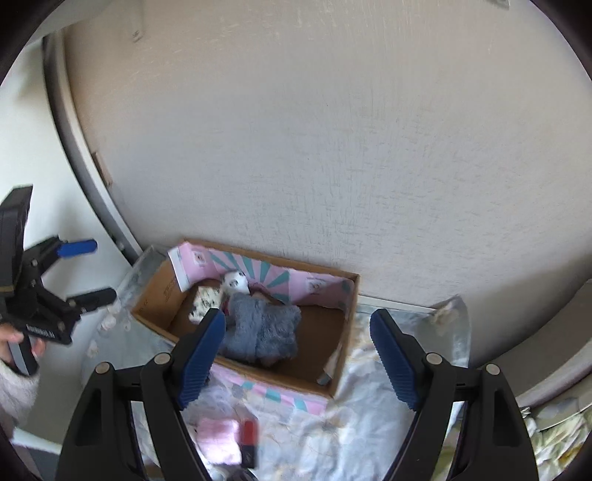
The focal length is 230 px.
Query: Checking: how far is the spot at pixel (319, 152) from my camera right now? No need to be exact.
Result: roughly 8 in
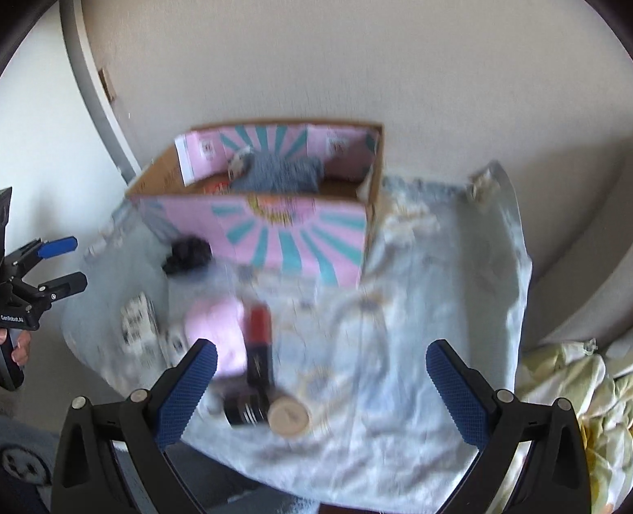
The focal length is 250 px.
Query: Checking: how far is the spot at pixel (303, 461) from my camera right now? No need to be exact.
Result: roughly 6 in
